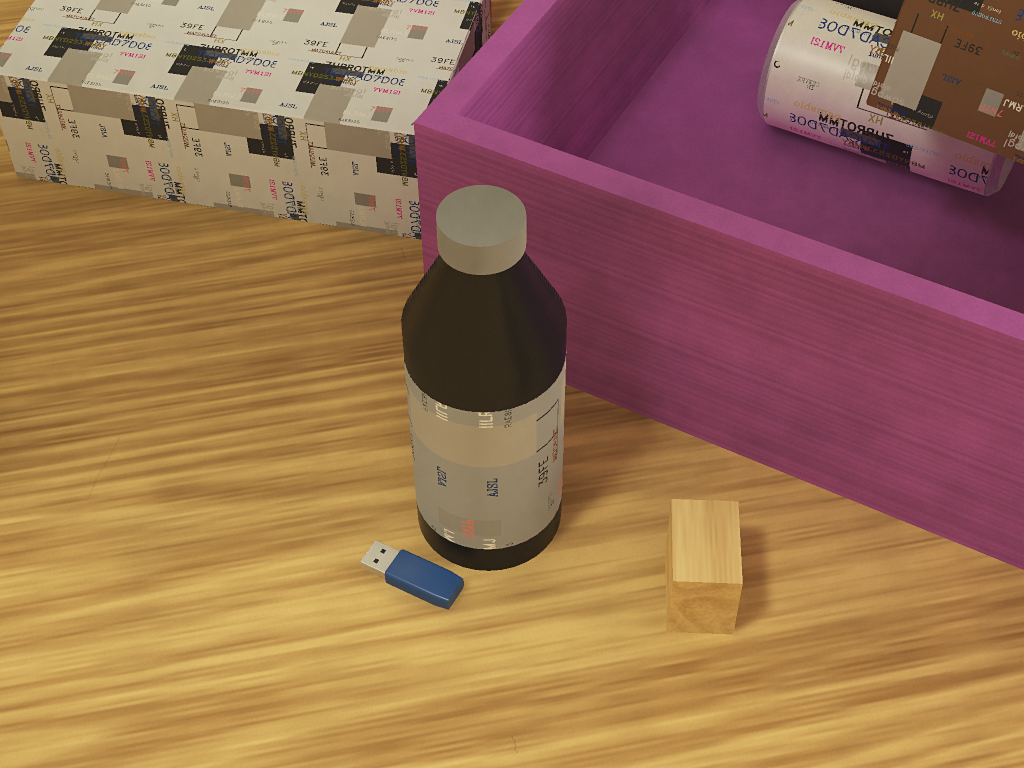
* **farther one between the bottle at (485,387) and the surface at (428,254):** The surface at (428,254)
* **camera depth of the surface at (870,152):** 76 cm
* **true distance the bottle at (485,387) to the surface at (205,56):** 28 cm
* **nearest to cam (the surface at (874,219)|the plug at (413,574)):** The plug at (413,574)
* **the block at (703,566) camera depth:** 59 cm
